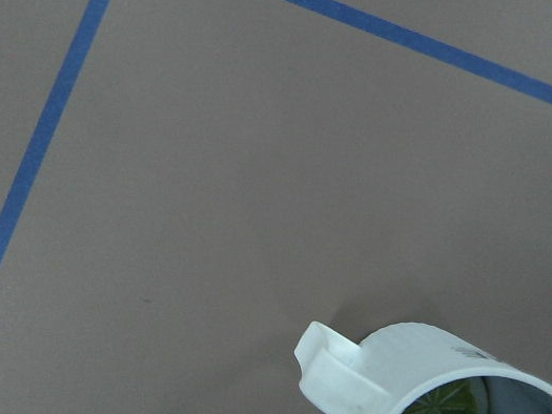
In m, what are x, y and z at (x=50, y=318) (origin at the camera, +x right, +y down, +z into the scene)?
(-0.117, 0.058, 0.257)

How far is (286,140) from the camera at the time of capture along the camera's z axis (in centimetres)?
26.3

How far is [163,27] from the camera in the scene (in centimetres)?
26.7

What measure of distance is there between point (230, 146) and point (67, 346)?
135 mm

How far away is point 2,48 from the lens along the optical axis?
26.6 cm

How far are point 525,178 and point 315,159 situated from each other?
0.11m

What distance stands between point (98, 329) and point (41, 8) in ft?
0.57

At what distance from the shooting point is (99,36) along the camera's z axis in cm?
26.7

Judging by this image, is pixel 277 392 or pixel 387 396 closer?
pixel 387 396

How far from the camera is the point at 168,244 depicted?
26.0 cm

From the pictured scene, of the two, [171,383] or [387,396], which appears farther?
[171,383]

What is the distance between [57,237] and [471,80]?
0.780 ft

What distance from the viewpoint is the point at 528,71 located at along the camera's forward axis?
0.27 meters

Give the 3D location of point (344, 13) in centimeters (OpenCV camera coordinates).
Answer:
(3.7, -10.6, 26.7)

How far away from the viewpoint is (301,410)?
0.835 feet

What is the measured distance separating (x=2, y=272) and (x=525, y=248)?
0.910 ft

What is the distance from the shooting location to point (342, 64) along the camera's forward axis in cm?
26.6

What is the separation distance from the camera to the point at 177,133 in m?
0.26

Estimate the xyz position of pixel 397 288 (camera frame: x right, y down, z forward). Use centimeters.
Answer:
(6.5, 4.3, 25.9)

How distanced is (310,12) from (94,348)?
0.21m
